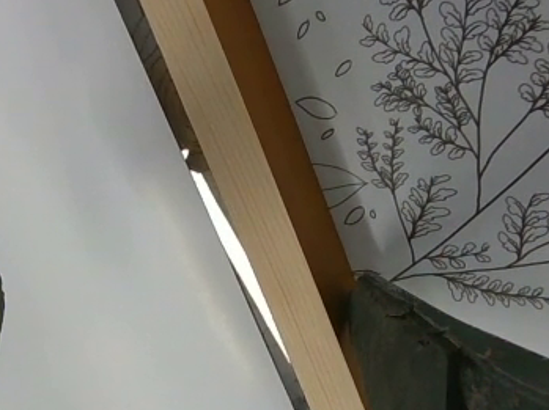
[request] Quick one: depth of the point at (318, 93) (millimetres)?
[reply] 148 mm
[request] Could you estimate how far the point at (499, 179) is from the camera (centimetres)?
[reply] 14.1 cm
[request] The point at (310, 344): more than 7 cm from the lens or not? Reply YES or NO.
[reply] YES
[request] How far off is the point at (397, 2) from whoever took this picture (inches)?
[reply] 5.3 in
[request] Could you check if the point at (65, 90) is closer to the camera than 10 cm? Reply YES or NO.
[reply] NO
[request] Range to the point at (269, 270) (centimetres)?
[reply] 14.7 cm
